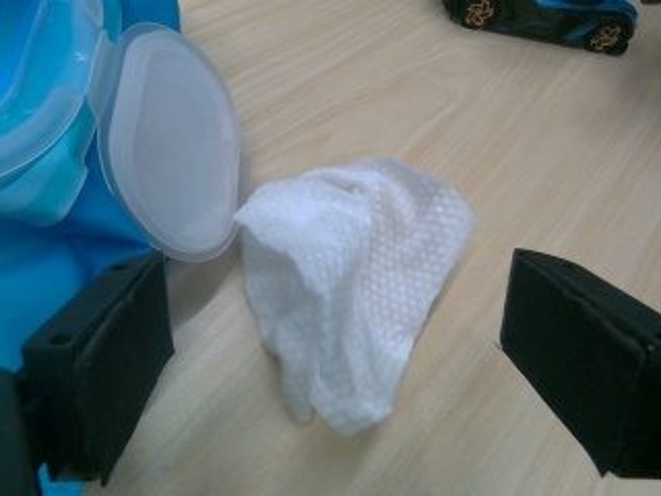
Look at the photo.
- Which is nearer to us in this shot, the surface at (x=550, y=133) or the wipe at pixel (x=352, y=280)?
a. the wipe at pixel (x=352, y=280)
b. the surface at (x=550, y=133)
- a.
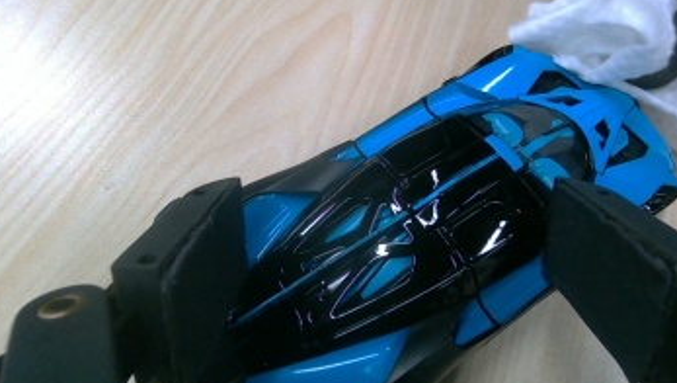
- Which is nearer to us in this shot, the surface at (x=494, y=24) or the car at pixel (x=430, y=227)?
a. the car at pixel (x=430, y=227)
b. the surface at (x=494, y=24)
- a.
